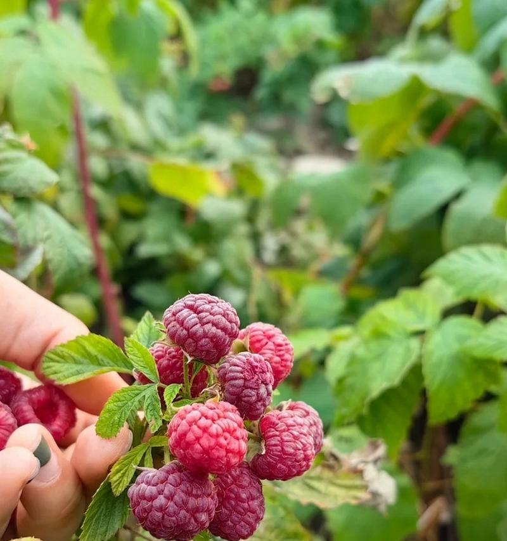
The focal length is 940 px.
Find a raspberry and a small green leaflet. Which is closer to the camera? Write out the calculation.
Raspberry: at (208, 437), depth ≈ 25.1 cm
Small green leaflet: at (84, 359), depth ≈ 29.3 cm
Depths: 25.1 < 29.3
Closer: raspberry
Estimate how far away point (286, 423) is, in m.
0.278
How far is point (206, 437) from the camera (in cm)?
25.0
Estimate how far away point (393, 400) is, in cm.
42.2
